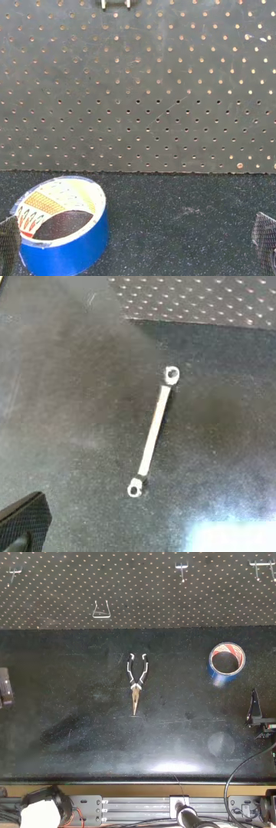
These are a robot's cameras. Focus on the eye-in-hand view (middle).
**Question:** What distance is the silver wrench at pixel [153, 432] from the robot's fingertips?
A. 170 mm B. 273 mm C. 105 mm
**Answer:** B

